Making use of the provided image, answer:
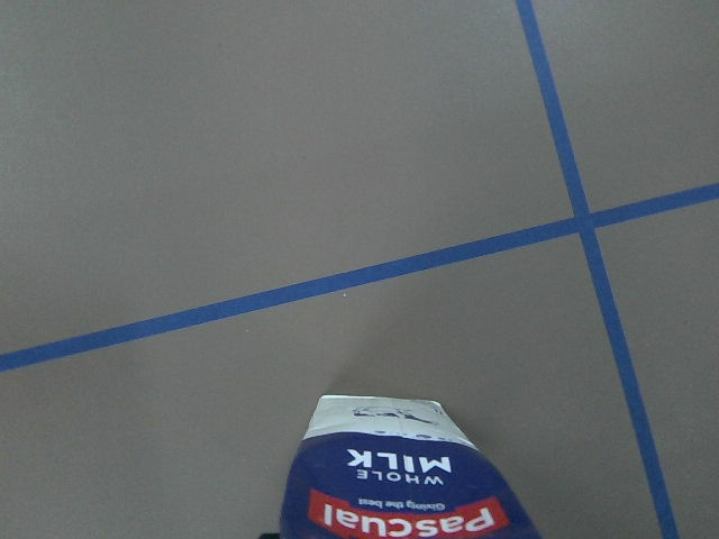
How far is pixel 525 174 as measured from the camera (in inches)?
13.20

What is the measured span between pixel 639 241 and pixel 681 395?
3.94 inches

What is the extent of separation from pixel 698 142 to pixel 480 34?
15.9 centimetres

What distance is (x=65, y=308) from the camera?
1.044ft

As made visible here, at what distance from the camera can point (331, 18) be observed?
33.9cm

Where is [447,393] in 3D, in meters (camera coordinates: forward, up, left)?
(0.322, -0.075, -0.054)

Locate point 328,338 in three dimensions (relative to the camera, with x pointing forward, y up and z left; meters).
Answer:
(0.322, -0.041, 0.019)

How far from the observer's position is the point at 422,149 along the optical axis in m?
0.33

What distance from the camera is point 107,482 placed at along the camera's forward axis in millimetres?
311

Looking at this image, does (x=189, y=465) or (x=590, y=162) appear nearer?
(x=189, y=465)

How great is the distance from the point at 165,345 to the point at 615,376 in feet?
0.91

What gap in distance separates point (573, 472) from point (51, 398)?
1.052ft

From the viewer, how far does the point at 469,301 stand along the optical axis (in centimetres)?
32.7

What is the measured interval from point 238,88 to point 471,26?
15.7 cm

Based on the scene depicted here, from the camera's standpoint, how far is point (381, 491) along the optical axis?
18.3cm

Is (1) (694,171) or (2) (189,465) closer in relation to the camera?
(2) (189,465)

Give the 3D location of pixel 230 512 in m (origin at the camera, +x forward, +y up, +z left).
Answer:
(0.312, -0.144, 0.077)

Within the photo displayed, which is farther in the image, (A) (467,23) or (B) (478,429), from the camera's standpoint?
(A) (467,23)

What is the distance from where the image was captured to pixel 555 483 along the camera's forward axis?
1.050 feet

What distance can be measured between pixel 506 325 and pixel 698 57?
0.728ft

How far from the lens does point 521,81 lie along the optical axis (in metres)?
0.34
